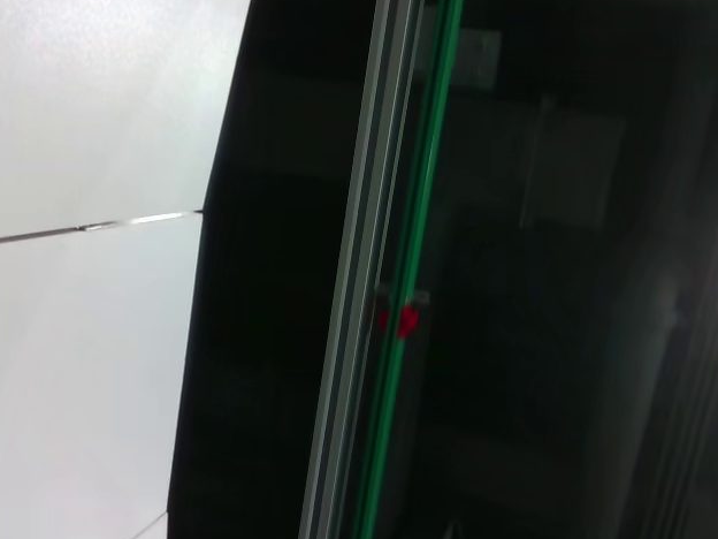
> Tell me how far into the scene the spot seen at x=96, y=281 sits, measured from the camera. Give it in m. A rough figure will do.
0.7
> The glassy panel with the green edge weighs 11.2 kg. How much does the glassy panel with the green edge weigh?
11.2 kg
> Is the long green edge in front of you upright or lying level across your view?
Roughly upright, slightly tilted
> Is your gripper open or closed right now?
I can't tell, because my gripper can't be clearly seen in this view.
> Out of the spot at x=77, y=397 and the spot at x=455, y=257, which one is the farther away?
spot at x=455, y=257
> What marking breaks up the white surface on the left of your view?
A thin dark seam runs across it, with a shiny section near its right end.
